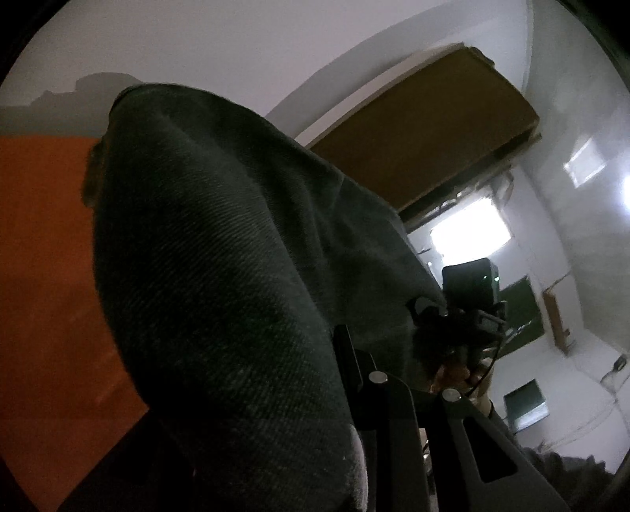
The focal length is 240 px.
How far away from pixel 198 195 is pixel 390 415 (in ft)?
0.287

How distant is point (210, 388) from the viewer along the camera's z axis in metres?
0.050

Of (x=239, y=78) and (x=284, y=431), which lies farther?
(x=239, y=78)

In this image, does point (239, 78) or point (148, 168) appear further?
point (239, 78)

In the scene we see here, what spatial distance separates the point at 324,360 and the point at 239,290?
0.108 feet

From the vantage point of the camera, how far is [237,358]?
0.055m

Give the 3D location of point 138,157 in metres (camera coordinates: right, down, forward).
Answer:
(-0.059, -0.036, 0.060)

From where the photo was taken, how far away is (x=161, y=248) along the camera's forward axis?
0.185 ft

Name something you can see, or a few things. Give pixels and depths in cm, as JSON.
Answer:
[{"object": "dark garment", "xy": [221, 276], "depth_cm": 6.0}]

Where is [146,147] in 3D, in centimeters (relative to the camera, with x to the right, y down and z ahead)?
(-5.8, -4.1, 6.3)

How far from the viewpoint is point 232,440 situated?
4.5cm

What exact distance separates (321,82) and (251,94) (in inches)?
8.56

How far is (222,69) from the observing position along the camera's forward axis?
0.427 metres

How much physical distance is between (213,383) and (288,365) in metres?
0.020

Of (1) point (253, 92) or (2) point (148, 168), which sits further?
(1) point (253, 92)

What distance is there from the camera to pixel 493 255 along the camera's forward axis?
267.7 cm

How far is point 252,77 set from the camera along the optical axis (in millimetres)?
489

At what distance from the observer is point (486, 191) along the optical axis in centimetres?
255.0
